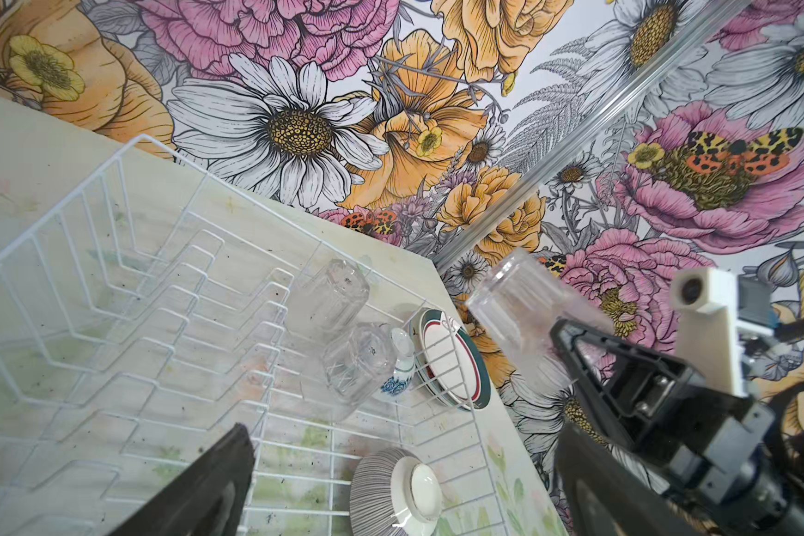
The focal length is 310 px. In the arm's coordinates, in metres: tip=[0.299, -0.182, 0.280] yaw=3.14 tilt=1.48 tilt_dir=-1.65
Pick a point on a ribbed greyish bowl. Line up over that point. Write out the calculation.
Ribbed greyish bowl: at (386, 499)
Where the gripper would land: below the image
Offset right in the image ≈ 0.158 m
Offset up in the image ≈ 0.088 m
Image right, in the arm's axes = (cos(yaw), sin(yaw)) = (cos(3.14), sin(3.14)) = (-1.000, 0.002)
Image up, in the arm's axes = (-sin(yaw), cos(yaw)) = (-0.002, -1.000)
Move = offset right × image right + offset up × image up = 0.158 × (-1.000, 0.002) + 0.088 × (-0.002, -1.000) = (-0.158, -0.088) m
Target = tip + move = (0.299, -0.182) + (-0.158, -0.088) = (0.141, -0.270) m
Length of the move = √((-0.158)² + (-0.088)²) = 0.181 m
Lined up to begin with (within 0.02 m)? 0.181 ≥ 0.02, so no
